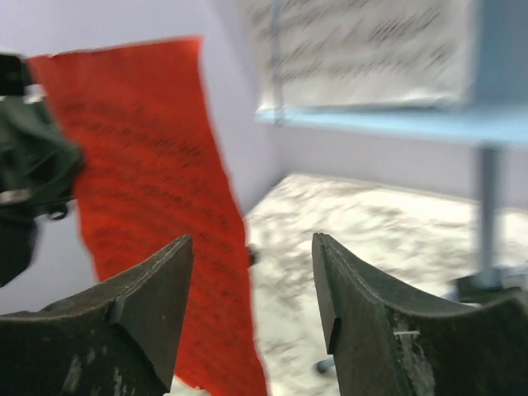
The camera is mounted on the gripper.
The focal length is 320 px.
**Question:** How big is the sideways gap from the hand to the white sheet music, and which way? No need to be exact.
**Answer:** To be in line with the white sheet music, the fingertips should slide 3 inches to the right.

**Question:** How far does the hand have to reach forward to get level with the white sheet music? No need to be exact.
**Answer:** The gripper's remaining advance to be level with the white sheet music is 6 inches.

